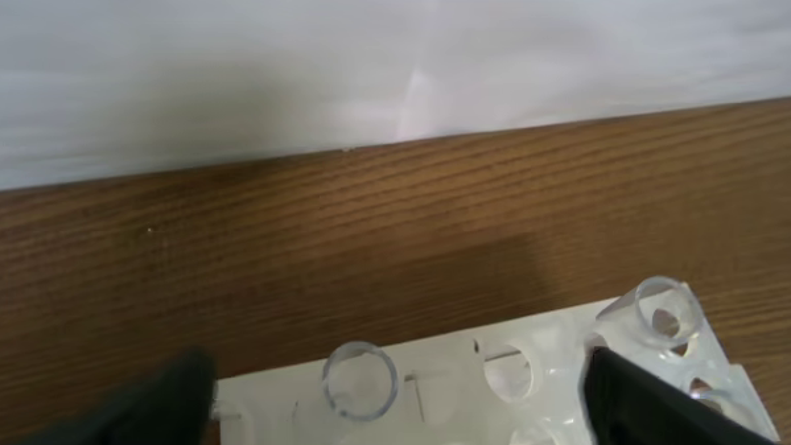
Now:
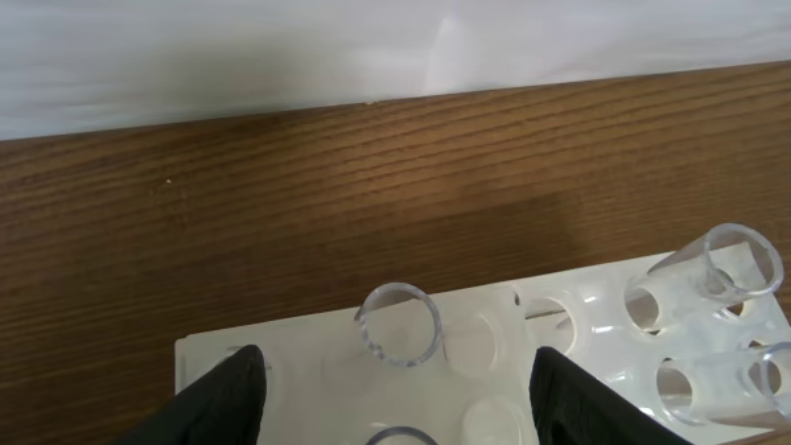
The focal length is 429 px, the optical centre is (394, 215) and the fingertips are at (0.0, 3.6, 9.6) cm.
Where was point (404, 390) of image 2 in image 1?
[370, 441]
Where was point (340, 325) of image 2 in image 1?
[311, 379]
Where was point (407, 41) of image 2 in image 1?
[380, 93]
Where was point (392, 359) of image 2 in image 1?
[353, 415]
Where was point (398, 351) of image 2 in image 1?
[366, 403]
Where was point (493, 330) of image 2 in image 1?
[455, 379]
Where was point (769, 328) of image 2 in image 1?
[710, 366]
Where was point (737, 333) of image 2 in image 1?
[680, 373]
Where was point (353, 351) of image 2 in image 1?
[318, 405]
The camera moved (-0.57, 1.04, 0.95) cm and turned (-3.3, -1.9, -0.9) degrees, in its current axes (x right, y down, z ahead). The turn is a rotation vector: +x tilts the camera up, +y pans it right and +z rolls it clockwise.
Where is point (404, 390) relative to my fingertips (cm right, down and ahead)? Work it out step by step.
In image 1: (370, 441)
Lens distortion: small
Corrected for the turn = (370, 441) rotated by (3.3, 1.9, 0.9) degrees = (381, 410)
Disparity in x = 381 - 404 = -23 px
Pixels from centre = 381 - 394 = -13 px
Depth = (focal length * move right - pixels from centre * move ahead) / disparity = (429 * (-0.57) - (-13) * 0.95) / (-23) = (-244.53 - (-12.35)) / (-23) = -232.18 / (-23) = 10.1 cm
Right of the camera = (x - centre x) * depth / focal length = (404 - 394) * 10.1 / 429 = 0.2 cm
Down from the camera = (y - centre y) * depth / focal length = (390 - 215) * 10.1 / 429 = 4.1 cm
Offset = (right, down, depth) - fingertips = (0.2, 4.1, 10.1) - (0.0, 3.6, 9.6) = (0.2, 0.5, 0.5) cm
Between the fingers? yes
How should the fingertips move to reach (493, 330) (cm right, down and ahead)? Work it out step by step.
In image 1: (455, 379)
Lens distortion: small
Corrected for the turn = (455, 379) rotated by (3.3, 1.9, 0.9) degrees = (466, 353)
Disparity in x = 466 - 493 = -27 px
Pixels from centre = 466 - 394 = 72 px
Depth = (focal length * move right - pixels from centre * move ahead) / disparity = (429 * (-0.57) - 72 * 0.95) / (-27) = (-244.53 - 68.4) / (-27) = -312.93 / (-27) = 11.6 cm
Right of the camera = (x - centre x) * depth / focal length = (493 - 394) * 11.6 / 429 = 2.7 cm
Down from the camera = (y - centre y) * depth / focal length = (330 - 215) * 11.6 / 429 = 3.1 cm
Offset = (right, down, depth) - fingertips = (2.7, 3.1, 11.6) - (0.0, 3.6, 9.6) = (2.7, -0.5, 2.0) cm
Between the fingers? no
